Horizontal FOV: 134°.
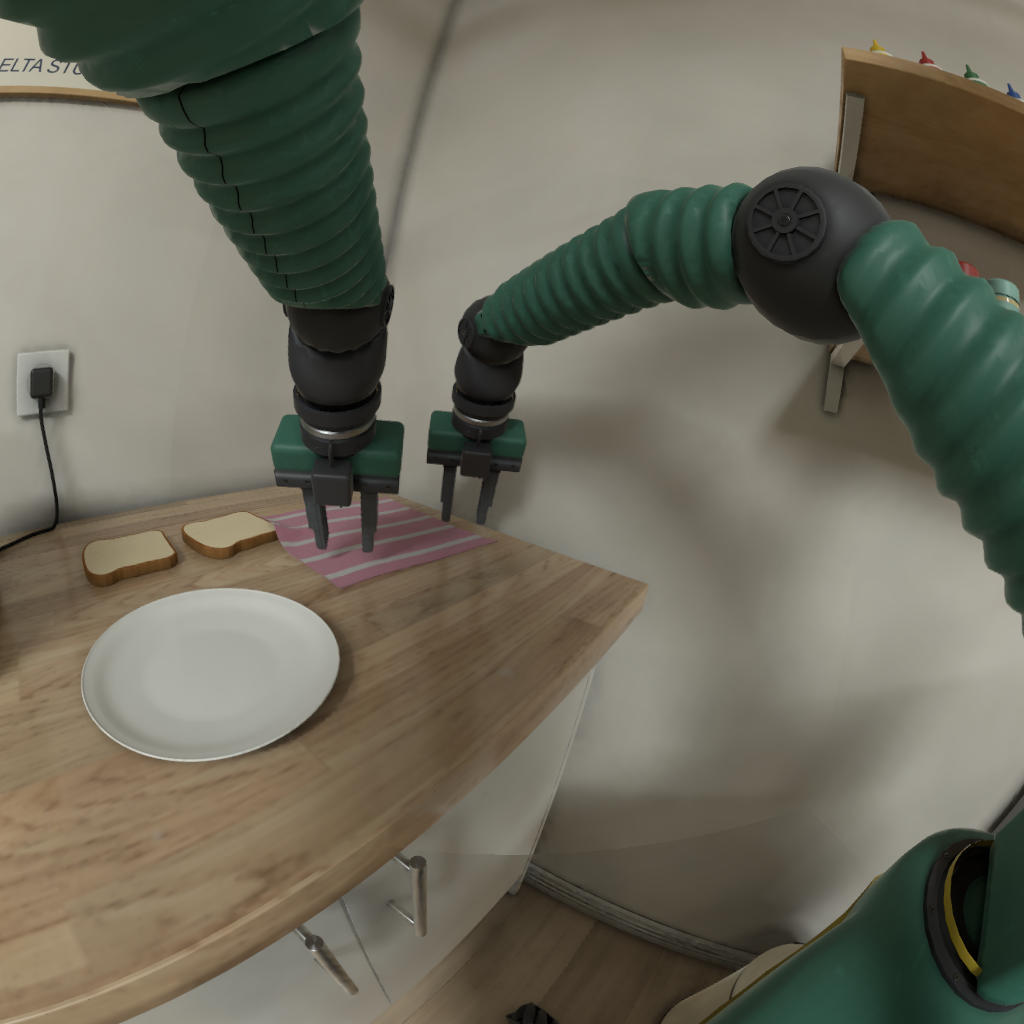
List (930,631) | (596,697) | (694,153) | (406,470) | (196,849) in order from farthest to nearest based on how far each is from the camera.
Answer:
(406,470), (596,697), (694,153), (930,631), (196,849)

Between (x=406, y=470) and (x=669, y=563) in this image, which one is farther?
(x=406, y=470)

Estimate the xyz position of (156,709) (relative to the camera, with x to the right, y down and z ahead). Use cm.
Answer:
(-22.6, 12.5, 19.2)

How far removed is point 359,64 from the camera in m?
0.08

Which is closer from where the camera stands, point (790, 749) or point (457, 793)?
point (457, 793)

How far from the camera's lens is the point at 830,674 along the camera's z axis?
0.45 meters

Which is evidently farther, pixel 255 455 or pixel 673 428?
pixel 255 455

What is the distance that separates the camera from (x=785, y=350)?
430 millimetres

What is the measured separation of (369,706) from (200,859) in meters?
0.15

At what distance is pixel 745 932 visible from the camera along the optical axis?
1.730 ft

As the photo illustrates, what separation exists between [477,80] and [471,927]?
5.487 ft

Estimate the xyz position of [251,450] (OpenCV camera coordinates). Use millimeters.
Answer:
(-445, -105, 649)

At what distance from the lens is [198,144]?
0.226ft

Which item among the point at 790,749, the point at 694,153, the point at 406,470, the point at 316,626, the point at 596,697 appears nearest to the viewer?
the point at 316,626

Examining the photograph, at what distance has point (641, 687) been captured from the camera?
0.61m

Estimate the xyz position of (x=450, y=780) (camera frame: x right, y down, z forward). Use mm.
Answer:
(-36, 156, 219)

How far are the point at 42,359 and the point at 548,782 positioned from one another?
96.2 centimetres

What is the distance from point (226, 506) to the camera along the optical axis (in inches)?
22.45

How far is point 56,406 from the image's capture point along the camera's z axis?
34.1 centimetres

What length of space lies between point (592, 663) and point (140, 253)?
793mm

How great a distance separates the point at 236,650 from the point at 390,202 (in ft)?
2.78

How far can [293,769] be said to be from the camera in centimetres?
19.6

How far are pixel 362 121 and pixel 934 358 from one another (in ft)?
0.73
